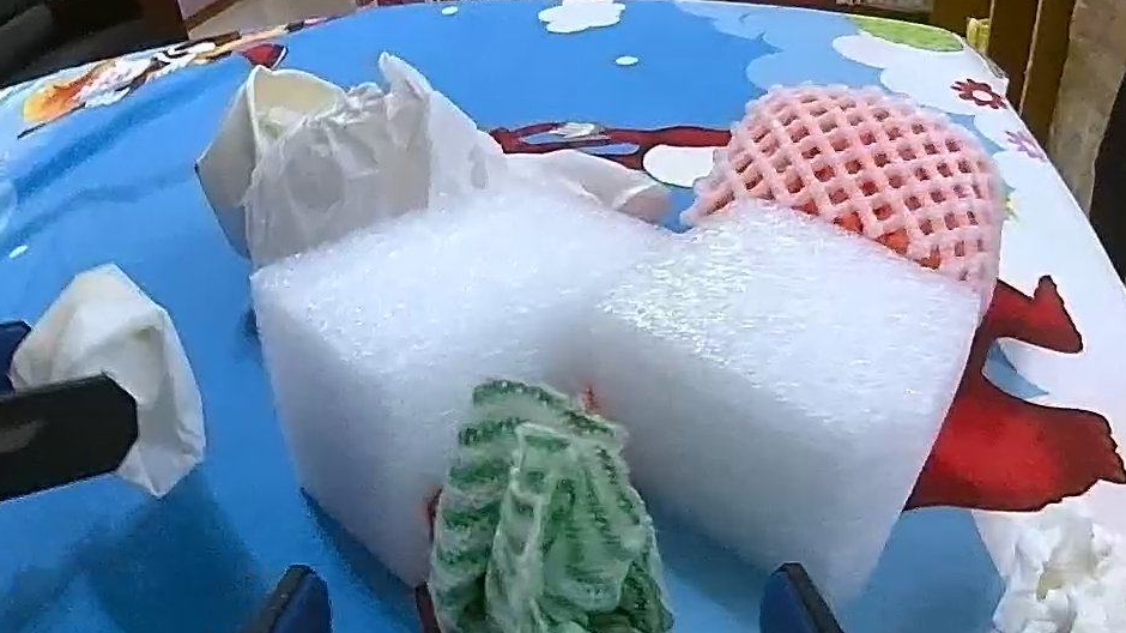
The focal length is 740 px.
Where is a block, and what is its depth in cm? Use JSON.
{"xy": [781, 367], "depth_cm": 12.8}
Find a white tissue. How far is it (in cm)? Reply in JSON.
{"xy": [1081, 616], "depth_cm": 10.9}
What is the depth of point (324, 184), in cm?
18.3
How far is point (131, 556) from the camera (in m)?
0.174
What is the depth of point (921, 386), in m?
0.121
